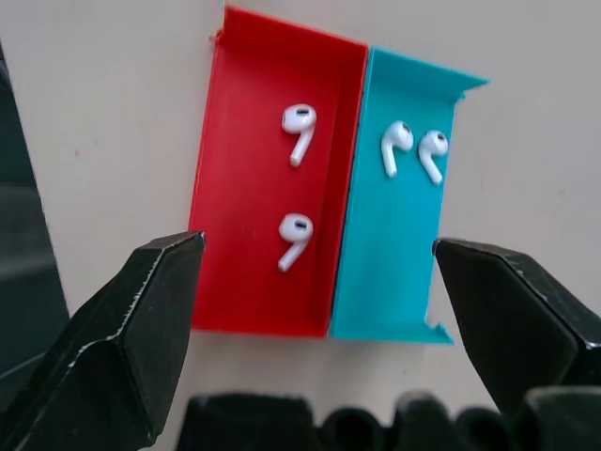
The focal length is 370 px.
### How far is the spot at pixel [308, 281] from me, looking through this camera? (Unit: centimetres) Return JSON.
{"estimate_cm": 21.1}

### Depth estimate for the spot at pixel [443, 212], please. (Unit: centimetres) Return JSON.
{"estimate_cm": 23.4}

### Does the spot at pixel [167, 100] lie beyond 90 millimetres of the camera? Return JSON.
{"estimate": true}

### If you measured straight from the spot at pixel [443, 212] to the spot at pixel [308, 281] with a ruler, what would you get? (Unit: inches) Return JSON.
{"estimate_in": 3.8}

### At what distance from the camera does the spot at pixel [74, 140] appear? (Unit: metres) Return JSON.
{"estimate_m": 0.182}

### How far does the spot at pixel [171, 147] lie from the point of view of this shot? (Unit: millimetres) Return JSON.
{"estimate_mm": 193}

